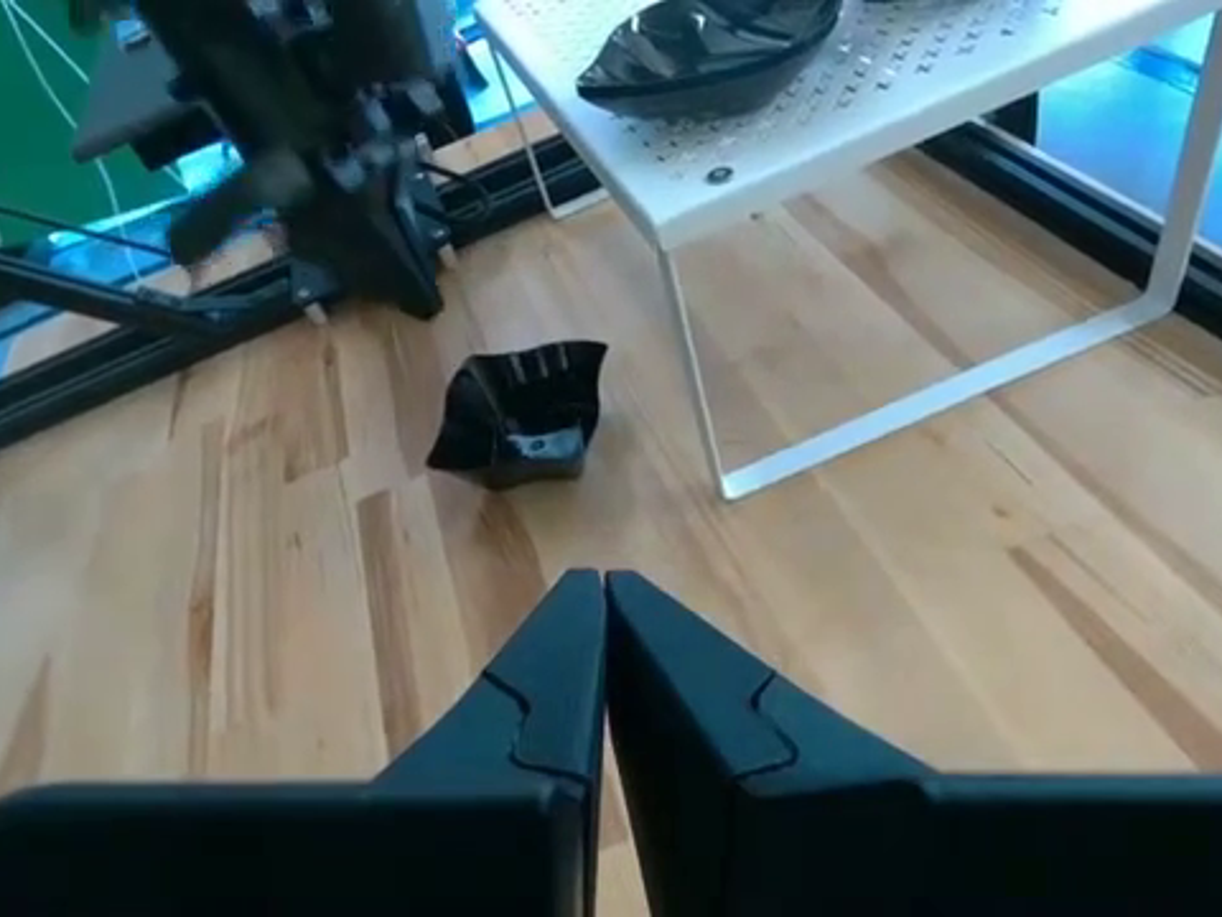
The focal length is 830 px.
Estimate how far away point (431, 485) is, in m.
0.460
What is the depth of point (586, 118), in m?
0.351
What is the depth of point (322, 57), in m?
0.339
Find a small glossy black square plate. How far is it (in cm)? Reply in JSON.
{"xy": [523, 413], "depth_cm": 44.3}
